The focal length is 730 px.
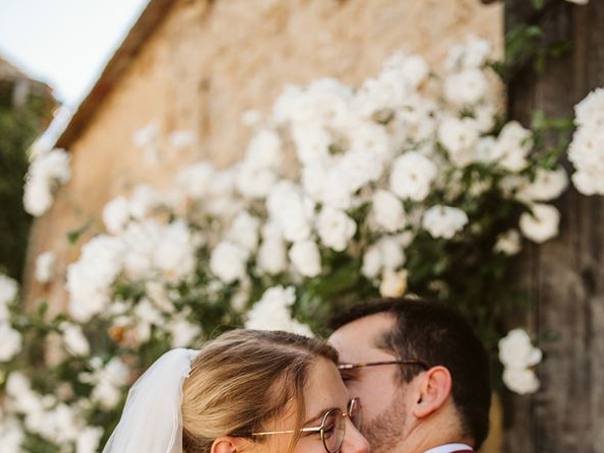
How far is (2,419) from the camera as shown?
465 centimetres

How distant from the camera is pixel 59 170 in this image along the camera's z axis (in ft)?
12.0

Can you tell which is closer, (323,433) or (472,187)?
(323,433)

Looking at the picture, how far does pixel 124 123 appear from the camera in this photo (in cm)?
617

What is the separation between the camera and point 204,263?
3461 mm

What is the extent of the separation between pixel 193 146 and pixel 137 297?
203cm

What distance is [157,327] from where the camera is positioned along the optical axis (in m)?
3.19

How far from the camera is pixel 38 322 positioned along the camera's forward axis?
10.6 ft

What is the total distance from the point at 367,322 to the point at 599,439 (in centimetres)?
85

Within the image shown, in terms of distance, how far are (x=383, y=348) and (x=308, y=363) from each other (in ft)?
1.30

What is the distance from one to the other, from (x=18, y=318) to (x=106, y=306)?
44 centimetres

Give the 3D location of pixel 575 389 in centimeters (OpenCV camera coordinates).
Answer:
(92, 55, 246)

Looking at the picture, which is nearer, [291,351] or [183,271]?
[291,351]

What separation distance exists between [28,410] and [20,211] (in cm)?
676

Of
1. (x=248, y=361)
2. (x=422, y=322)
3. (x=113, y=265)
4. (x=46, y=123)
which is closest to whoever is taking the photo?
(x=248, y=361)

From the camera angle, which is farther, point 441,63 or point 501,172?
point 441,63

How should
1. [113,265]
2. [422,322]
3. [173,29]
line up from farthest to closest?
[173,29] → [113,265] → [422,322]

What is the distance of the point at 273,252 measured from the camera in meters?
2.95

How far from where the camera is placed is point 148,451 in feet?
6.07

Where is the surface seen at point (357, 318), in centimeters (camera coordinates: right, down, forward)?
(18, 29, 234)

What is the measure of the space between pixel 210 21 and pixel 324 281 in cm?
296

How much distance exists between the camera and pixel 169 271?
318 cm

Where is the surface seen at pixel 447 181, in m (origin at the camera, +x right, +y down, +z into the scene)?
(0.52, -0.16, 2.60)
